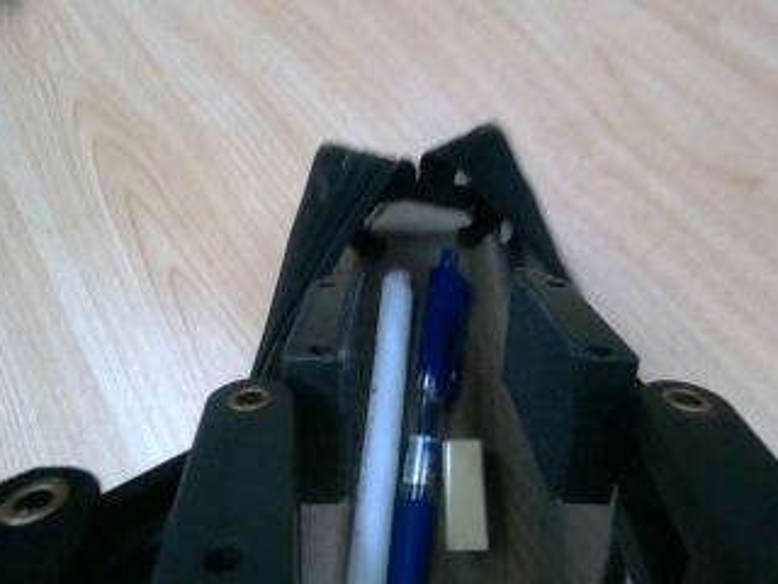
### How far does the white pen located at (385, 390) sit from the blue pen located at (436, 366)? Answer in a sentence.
In the real scene, the blue pen located at (436, 366) and the white pen located at (385, 390) are separated by 0.8 inches, point to point.

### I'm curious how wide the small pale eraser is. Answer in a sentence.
Edge to edge, the small pale eraser spans 0.5 inches.

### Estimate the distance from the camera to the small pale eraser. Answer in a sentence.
The photo places the small pale eraser at a depth of 6.6 inches.

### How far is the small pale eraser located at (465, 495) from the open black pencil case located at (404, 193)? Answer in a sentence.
The distance from the small pale eraser to the open black pencil case is 4.2 inches.

